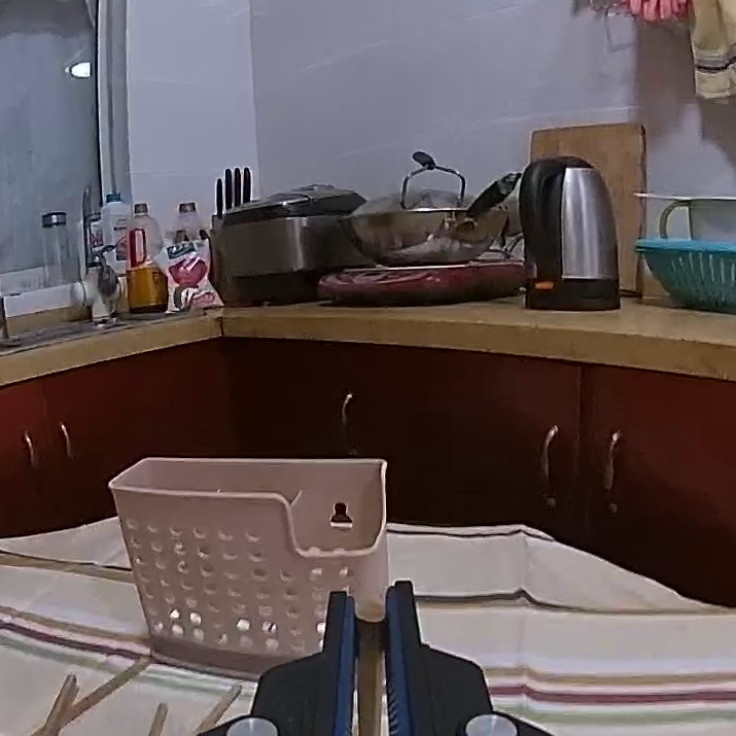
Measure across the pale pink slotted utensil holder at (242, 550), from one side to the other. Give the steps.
Physical size ≈ 13.8 cm
Edge pixels: (247, 652), (249, 459)
Apparent size = √((249 - 247)² + (652 - 459)²) = 193 px
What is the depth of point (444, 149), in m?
1.378
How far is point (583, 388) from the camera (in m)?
0.715
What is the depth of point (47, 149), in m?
1.486
